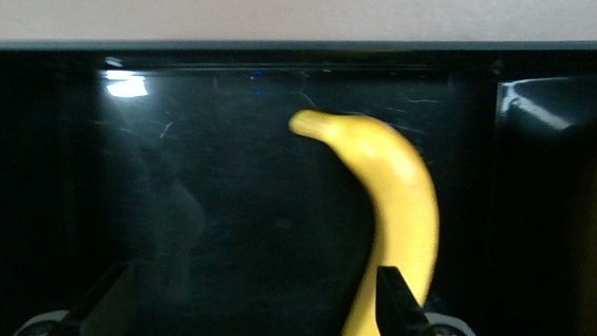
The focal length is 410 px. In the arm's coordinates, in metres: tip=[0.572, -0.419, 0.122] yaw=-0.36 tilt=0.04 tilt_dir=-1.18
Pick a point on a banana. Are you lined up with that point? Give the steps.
Banana: at (385, 161)
Spot straight below the gripper: (261, 201)
Offset right in the image ≈ 0.077 m
Offset up in the image ≈ 0.033 m
Image right, in the arm's axes = (cos(yaw), sin(yaw)) = (cos(-0.36), sin(-0.36)) = (0.936, -0.352)
Image up, in the arm's axes = (-sin(yaw), cos(yaw)) = (0.352, 0.936)
Move = offset right * image right + offset up * image up = 0.077 * (0.936, -0.352) + 0.033 * (0.352, 0.936) = (0.084, 0.004) m
Goal = tip + move = (0.572, -0.419) + (0.084, 0.004) = (0.656, -0.415) m
Length of the move = sqrt(0.084^2 + 0.004^2) = 0.084 m
Lined up (within 0.02 m)? 0.084 >= 0.02, so no
